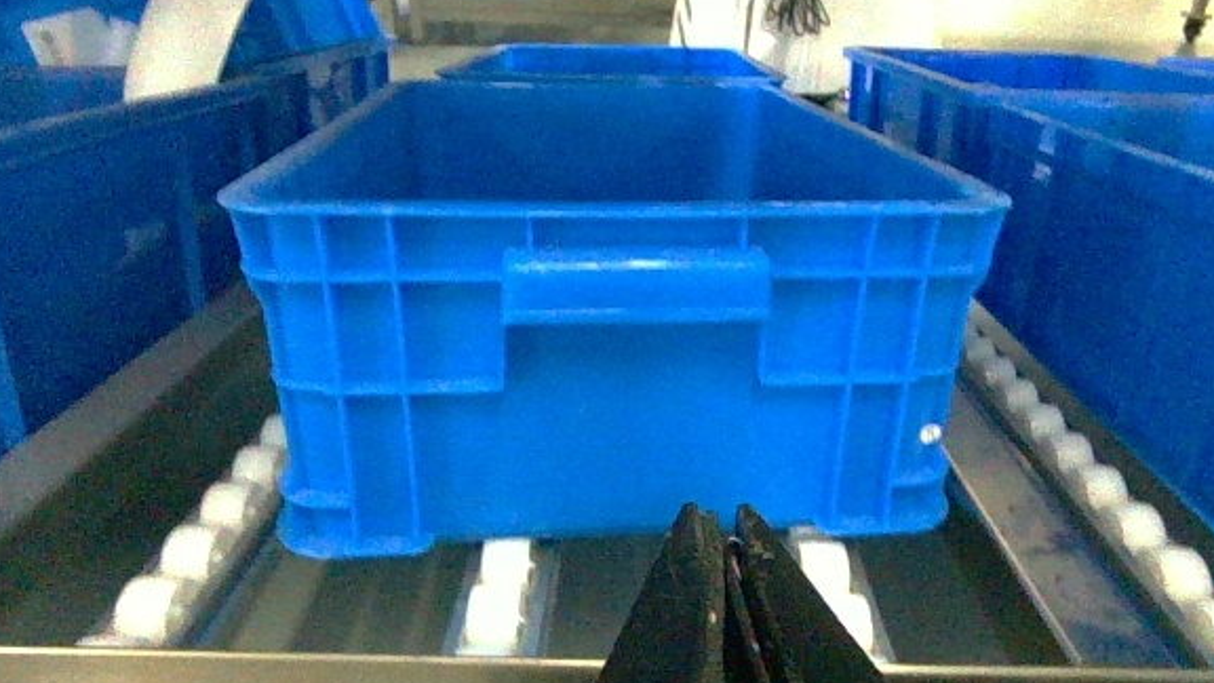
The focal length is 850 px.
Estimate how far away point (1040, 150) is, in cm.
60.0
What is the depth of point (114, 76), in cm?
71.1
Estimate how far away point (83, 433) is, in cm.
43.9
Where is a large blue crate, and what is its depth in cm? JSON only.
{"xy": [568, 310], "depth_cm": 32.5}
